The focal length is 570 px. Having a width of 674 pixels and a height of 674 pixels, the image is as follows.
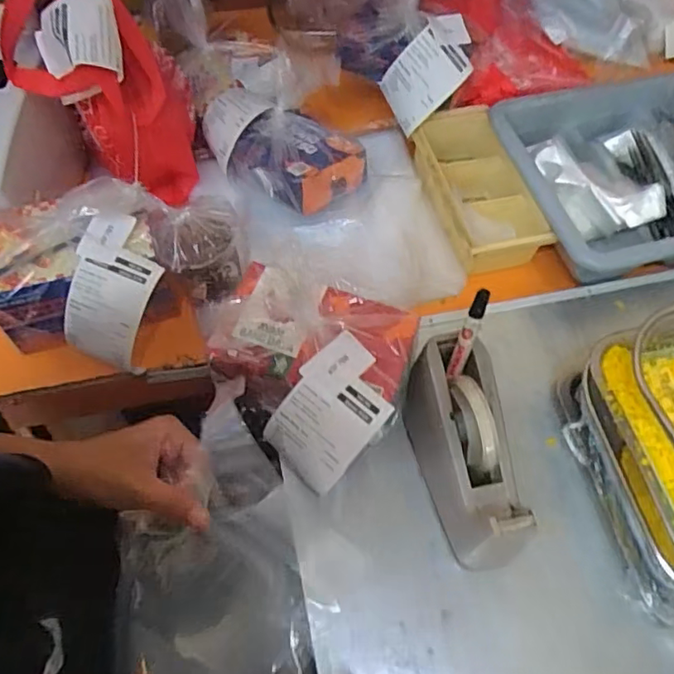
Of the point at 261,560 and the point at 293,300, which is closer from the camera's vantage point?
the point at 261,560

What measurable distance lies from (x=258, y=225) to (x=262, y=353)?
0.262m

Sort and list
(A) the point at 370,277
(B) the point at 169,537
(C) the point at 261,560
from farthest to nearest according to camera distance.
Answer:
(A) the point at 370,277, (C) the point at 261,560, (B) the point at 169,537

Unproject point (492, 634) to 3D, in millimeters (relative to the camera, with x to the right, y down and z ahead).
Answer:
(150, 287, 548)

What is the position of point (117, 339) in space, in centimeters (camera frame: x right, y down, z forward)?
(-22.0, 0.2, 56.8)

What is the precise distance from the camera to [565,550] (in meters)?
0.563

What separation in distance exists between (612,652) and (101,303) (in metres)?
0.577

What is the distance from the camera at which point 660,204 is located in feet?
2.165

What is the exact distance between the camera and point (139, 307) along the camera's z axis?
21.82 inches

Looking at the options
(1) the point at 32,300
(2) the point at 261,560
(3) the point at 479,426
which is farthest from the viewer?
(1) the point at 32,300

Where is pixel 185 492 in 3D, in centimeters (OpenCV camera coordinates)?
(-10.0, 10.3, 37.6)

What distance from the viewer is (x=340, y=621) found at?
510 millimetres

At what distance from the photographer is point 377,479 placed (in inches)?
22.36

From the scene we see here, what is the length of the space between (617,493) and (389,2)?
59.4 cm

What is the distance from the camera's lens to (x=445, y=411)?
52.7 centimetres

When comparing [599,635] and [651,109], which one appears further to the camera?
[651,109]

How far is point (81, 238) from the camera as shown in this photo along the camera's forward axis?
568mm

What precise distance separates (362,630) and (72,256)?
448mm

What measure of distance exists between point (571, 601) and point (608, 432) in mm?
166

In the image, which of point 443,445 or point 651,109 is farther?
point 651,109

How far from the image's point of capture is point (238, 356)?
508 millimetres

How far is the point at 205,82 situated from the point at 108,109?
0.742 feet

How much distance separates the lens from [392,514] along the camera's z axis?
55.3 centimetres
